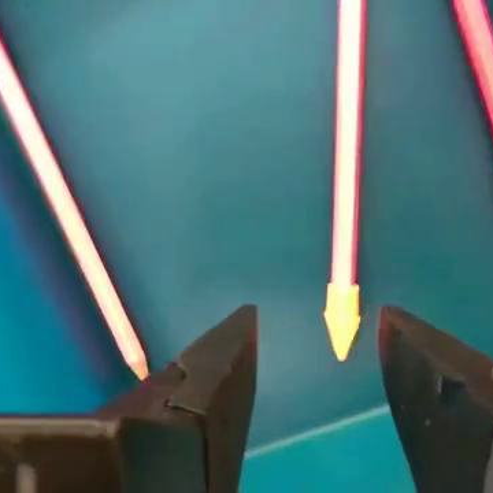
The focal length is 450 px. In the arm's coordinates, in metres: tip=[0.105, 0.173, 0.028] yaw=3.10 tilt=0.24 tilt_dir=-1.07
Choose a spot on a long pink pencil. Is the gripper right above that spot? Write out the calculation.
Long pink pencil: at (80, 233)
Going straight down, the gripper lands at: (331, 290)
Gap right in the image ≈ -0.088 m
Gap up in the image ≈ 0.019 m
Image right, in the arm's axes = (cos(yaw), sin(yaw)) = (cos(3.10), sin(3.10)) = (-0.999, 0.042)
Image up, in the arm's axes = (-sin(yaw), cos(yaw)) = (-0.042, -0.999)
Move = gap right * image right + gap up * image up = -0.088 * (-0.999, 0.042) + 0.019 * (-0.042, -0.999) = (0.087, -0.023) m
Target = tip + move = (0.105, 0.173) + (0.087, -0.023) = (0.192, 0.150) m
Length of the move = sqrt(0.087^2 + (-0.023)^2) = 0.090 m
Lined up (within 0.02 m)? 0.090 >= 0.02, so no
